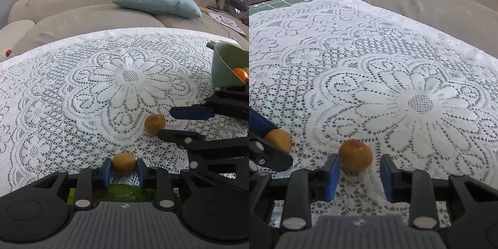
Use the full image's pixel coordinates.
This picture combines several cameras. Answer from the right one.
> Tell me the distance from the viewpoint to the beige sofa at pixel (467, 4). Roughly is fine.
72 centimetres
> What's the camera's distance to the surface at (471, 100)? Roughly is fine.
29 centimetres
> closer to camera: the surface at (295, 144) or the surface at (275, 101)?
The surface at (295, 144)
